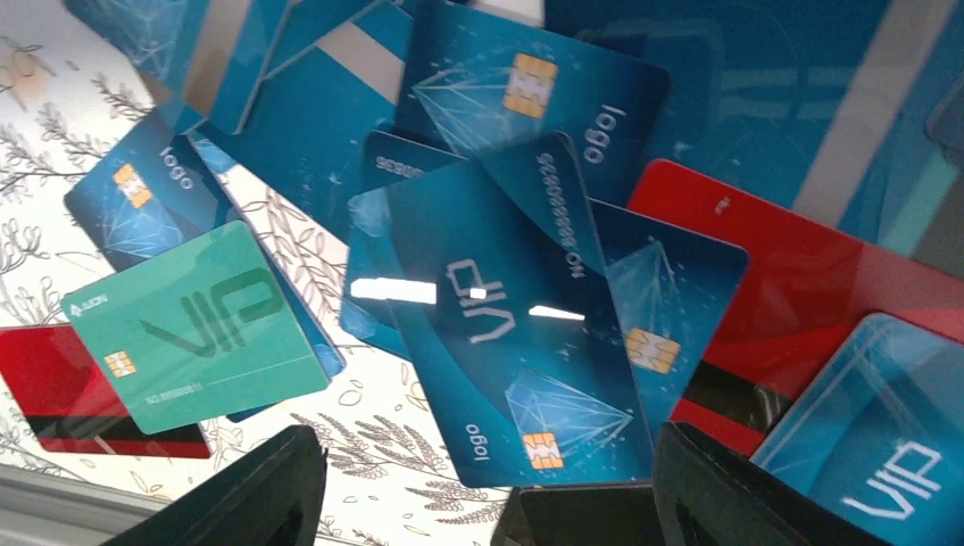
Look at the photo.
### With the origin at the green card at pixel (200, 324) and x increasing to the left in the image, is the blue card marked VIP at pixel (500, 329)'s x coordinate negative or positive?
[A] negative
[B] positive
A

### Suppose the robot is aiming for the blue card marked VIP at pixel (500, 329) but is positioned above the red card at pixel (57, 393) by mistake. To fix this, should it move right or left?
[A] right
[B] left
A

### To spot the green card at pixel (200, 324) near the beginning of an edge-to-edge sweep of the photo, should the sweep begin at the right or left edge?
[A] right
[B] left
B

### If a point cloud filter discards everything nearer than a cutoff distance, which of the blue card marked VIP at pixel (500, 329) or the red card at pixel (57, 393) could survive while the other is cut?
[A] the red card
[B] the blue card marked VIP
A

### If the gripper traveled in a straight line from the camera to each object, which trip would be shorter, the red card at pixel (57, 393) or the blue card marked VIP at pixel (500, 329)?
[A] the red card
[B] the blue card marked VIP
B

